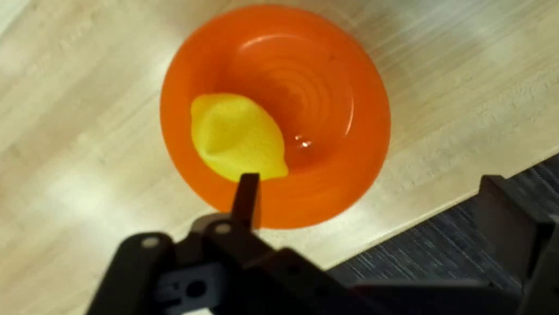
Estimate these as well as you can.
[request] Does the yellow lemon at (234, 137) fall at a range of less than 49 cm from the camera? Yes or no?
[reply] Yes.
[request] Does the surface at (257, 4) fall at a range of less than 50 cm from the camera? Yes or no?
[reply] Yes.
[request] Does the surface at (82, 107) fall at a range of less than 20 cm from the camera? Yes or no?
[reply] No.
[request] Does the surface at (311, 239) fall at a range of less than 20 cm from the camera? Yes or no?
[reply] No.
[request] Does the surface at (362, 146) fall at a range of less than 41 cm from the camera? Yes or no?
[reply] Yes.
[request] Does the surface at (347, 145) fall at a range of less than 44 cm from the camera? Yes or no?
[reply] Yes.
[request] The surface at (460, 189) — depth?
[reply] ~24.6 cm.
[request] From the camera, how far is the surface at (474, 181)?
[reply] ~24.2 cm.
